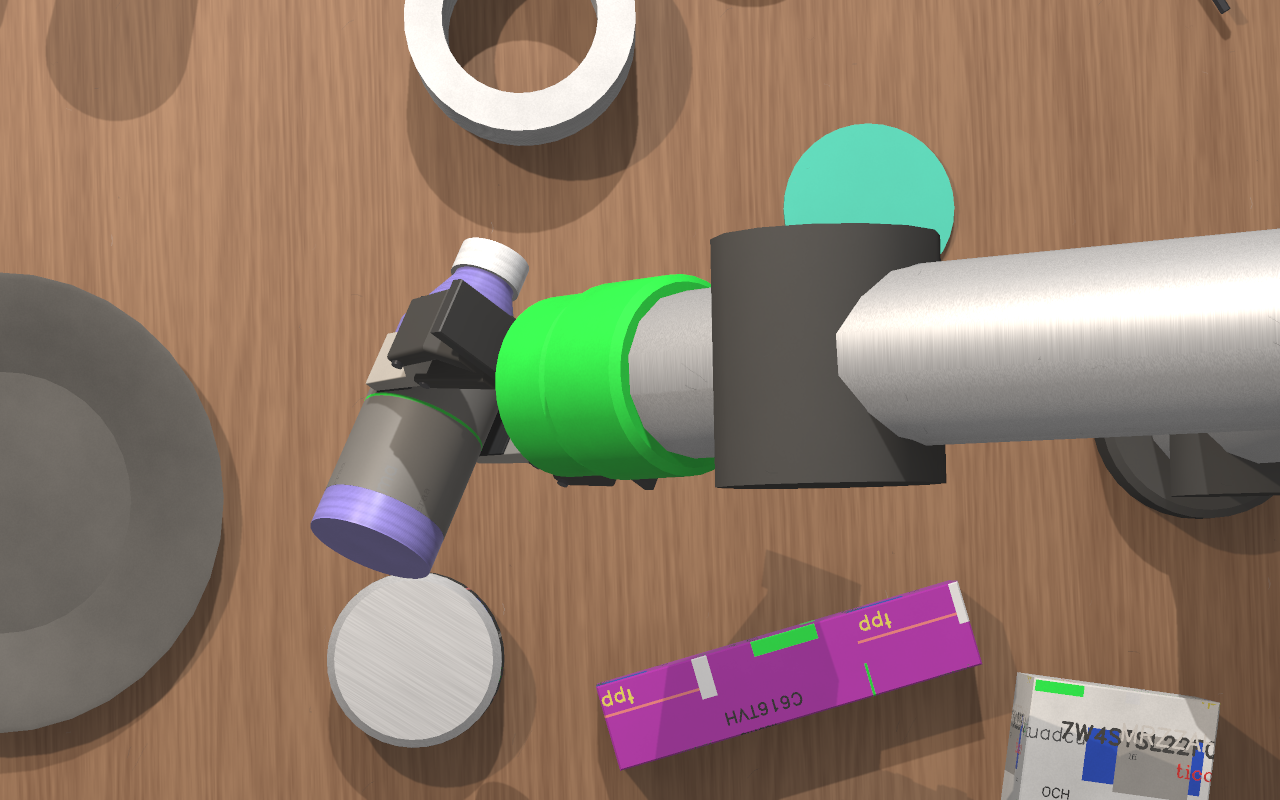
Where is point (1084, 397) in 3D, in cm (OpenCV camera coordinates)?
(13.8, -0.1, 83.0)

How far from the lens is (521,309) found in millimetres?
1336

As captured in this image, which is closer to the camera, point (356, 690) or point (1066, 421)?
point (1066, 421)

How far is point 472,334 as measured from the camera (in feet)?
3.284

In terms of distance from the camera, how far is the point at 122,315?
131.6cm

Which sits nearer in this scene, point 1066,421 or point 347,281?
point 1066,421

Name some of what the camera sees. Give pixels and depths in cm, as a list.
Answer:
- can (415, 659): 129.0 cm
- bottle (415, 448): 105.3 cm

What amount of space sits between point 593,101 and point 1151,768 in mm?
416

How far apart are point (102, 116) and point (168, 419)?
0.158 meters

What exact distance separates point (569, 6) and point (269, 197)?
0.179 m

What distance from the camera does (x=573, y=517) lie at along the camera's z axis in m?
1.330

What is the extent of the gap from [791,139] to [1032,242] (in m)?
0.132

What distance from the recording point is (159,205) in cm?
133.8

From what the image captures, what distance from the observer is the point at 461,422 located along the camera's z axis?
1.064 metres

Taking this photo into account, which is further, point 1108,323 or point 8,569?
point 8,569

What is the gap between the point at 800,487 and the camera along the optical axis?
0.940 m

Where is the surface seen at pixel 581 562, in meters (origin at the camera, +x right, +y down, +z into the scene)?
(-0.029, 0.081, 1.328)

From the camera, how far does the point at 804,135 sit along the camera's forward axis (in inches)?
52.81
